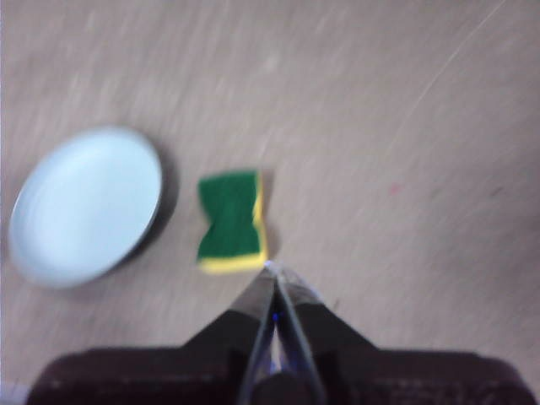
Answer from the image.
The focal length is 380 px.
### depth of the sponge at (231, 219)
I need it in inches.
about 14.8 in

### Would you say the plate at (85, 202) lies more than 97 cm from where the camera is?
nope

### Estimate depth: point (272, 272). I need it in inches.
about 5.1 in

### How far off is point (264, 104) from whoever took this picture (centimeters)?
about 47.0 cm

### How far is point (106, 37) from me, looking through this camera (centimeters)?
about 60.5 cm

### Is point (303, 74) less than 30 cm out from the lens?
nope

